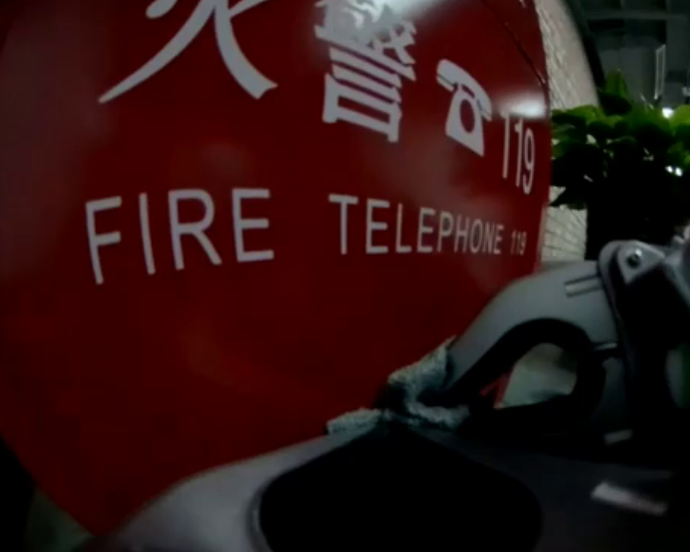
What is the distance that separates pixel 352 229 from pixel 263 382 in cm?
5.5

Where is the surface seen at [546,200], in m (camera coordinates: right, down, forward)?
(0.190, -0.082, 0.170)

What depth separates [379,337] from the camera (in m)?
0.087

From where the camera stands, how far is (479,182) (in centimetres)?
10.5

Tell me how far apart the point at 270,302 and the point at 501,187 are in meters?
0.140

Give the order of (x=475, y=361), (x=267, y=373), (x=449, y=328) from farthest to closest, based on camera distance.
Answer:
(x=449, y=328) → (x=475, y=361) → (x=267, y=373)

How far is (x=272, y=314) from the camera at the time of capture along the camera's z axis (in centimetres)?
6.3

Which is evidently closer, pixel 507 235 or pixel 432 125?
pixel 432 125

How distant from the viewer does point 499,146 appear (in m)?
0.110

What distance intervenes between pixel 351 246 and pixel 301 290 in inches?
0.83

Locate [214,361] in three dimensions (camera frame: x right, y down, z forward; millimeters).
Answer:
(-36, 22, 55)

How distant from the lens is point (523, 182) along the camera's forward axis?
0.135 m

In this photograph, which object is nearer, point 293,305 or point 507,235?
point 293,305

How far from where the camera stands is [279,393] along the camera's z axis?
0.067m

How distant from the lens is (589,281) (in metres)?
0.062

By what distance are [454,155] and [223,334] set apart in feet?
0.363

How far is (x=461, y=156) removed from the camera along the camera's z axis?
0.309 ft

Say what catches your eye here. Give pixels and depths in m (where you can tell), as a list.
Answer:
- small grey cloth (410, 392): 0.087 m
- potted green plant (645, 158)
